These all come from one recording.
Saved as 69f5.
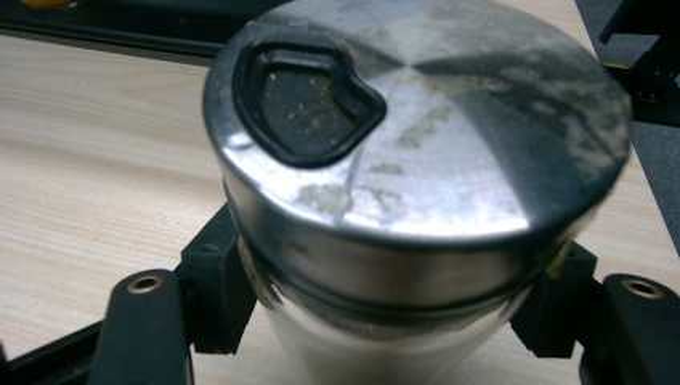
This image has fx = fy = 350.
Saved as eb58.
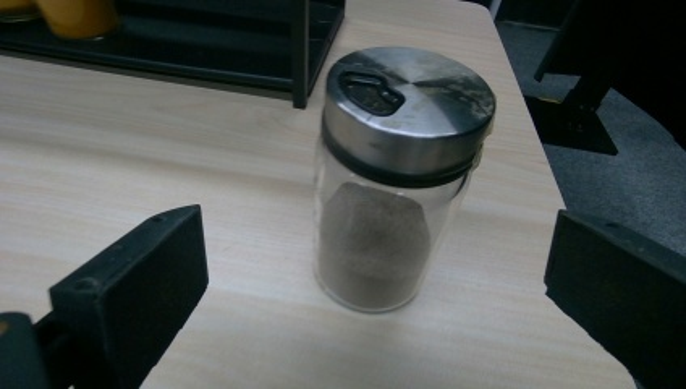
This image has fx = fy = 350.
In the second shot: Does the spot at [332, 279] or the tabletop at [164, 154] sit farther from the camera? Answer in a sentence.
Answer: It would be the tabletop at [164, 154].
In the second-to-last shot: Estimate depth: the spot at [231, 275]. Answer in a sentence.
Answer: The camera is 3 in from the spot at [231, 275].
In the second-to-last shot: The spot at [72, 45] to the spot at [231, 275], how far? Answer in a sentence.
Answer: I get 13 in.
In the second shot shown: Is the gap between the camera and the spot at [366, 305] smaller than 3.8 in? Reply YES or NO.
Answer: NO.
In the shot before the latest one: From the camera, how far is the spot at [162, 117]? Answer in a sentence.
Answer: Its depth is about 9 in.
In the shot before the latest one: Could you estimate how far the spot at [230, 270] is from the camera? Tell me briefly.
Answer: Somewhere near 3 in.
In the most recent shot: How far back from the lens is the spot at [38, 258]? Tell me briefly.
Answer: Somewhere near 9 in.
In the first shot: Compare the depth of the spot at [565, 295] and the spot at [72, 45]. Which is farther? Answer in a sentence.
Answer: The spot at [72, 45] sits farther back.
